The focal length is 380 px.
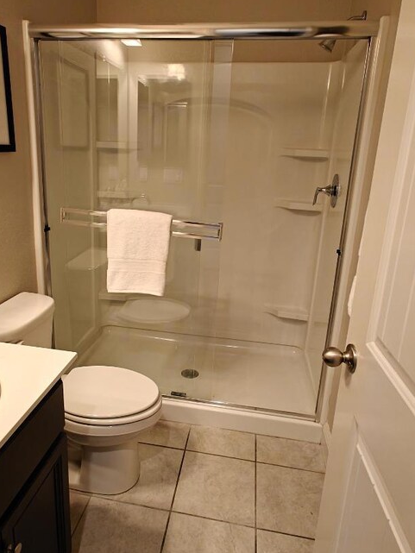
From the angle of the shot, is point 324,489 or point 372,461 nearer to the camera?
point 372,461

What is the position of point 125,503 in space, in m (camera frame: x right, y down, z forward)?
(-0.34, 0.92, 1.60)

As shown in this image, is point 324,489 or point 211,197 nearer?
point 324,489

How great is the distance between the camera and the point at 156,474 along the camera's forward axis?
1.75 m

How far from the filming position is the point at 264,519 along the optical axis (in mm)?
1597

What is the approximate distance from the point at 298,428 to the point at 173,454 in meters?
0.64

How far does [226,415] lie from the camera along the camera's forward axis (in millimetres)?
2040

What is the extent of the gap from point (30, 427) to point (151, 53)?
1766 millimetres

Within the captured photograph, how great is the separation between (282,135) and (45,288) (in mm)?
1690

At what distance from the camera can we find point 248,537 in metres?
1.53

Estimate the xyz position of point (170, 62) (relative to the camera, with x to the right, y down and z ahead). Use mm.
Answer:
(-192, -1106, 1899)

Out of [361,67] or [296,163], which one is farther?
[296,163]

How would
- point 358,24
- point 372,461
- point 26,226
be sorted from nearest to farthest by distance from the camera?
point 372,461 → point 358,24 → point 26,226

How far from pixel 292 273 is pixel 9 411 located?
6.80 ft

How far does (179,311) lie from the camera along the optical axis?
232 cm

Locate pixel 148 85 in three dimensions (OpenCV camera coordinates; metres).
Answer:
(-0.31, -1.02, 1.97)

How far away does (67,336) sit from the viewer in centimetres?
222

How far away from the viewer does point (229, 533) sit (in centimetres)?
153

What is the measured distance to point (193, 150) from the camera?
199 cm

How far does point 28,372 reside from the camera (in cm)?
102

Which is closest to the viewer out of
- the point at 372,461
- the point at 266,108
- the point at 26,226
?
the point at 372,461

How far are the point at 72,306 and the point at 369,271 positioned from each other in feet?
5.83

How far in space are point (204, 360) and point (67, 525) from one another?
4.19ft
